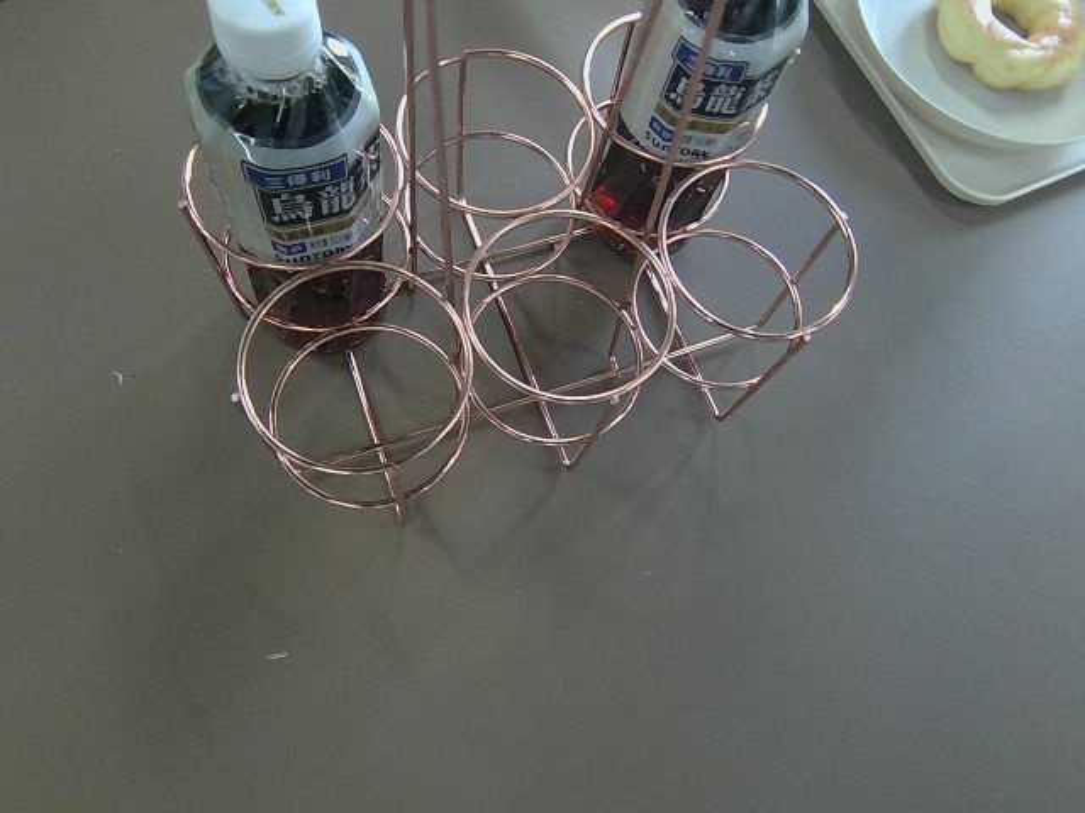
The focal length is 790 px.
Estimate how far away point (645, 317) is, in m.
0.45
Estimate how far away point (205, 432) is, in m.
0.40
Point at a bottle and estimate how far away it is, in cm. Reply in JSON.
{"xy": [283, 109], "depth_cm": 24.4}
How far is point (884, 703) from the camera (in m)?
0.39
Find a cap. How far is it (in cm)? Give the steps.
Location: (268, 38)
Edge pixels: (216, 39), (321, 39)
Span in pixels = 321 − 216 = 105 px
Physical span ≈ 2.9 cm
Distance from the camera = focal length × physical span ÷ span in pixels = 790 × 2.9 ÷ 105 = 21.8 cm
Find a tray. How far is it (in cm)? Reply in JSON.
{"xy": [989, 176], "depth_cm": 50.3}
